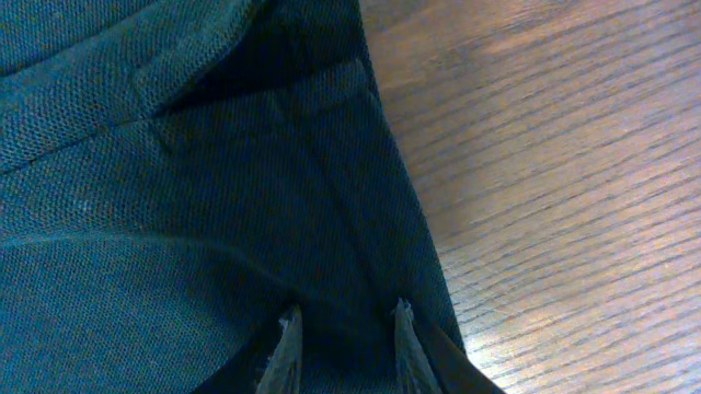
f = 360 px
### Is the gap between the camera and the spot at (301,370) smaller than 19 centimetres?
yes

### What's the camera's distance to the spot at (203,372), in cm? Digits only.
10.0

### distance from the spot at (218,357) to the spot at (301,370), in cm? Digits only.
2.3

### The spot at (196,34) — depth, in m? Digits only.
0.083

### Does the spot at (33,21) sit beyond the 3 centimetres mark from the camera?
yes

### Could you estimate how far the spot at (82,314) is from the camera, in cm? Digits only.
9.5

